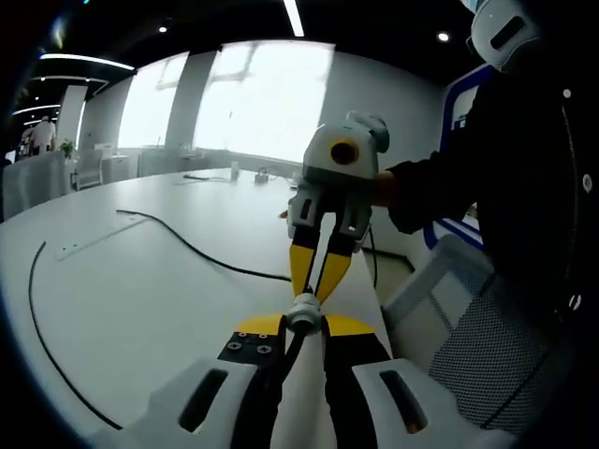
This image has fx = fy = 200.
which farther the spot at pixel (418,245) vs the spot at pixel (376,123) = spot at pixel (418,245)
more remote of the spot at pixel (351,143) and the spot at pixel (342,92) = spot at pixel (342,92)
range to the spot at pixel (251,133) (feet) = 7.6
range to the spot at pixel (384,243) (feet) = 8.5
range to the spot at pixel (360,91) (feet) = 6.3
the spot at pixel (384,243) to the spot at pixel (360,91) dist (feet) = 6.7
the spot at pixel (418,245) / the spot at pixel (342,92) distance (feet) = 7.4
